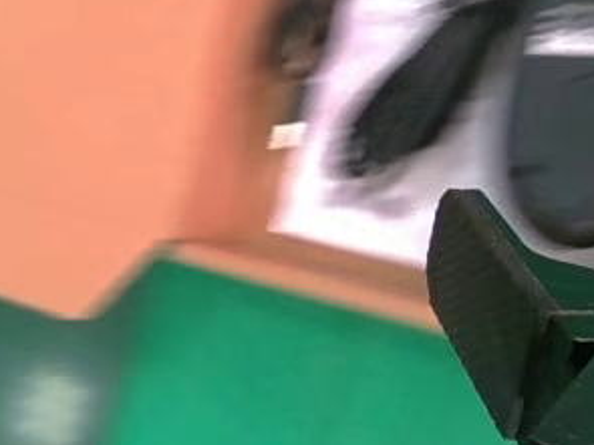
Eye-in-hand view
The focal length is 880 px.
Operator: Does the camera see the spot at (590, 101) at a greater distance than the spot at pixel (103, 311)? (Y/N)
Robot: N
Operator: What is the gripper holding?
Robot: Nothing that can be seen
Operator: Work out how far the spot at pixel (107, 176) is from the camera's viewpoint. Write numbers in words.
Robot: three hundred ninety-six millimetres
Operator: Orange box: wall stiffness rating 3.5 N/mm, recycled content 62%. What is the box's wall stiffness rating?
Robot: 3.5 N/mm
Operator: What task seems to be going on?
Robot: Unclear; perhaps handling items in a box
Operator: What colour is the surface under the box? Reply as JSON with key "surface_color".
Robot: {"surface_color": "green"}
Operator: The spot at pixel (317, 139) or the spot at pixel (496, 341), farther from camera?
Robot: the spot at pixel (317, 139)
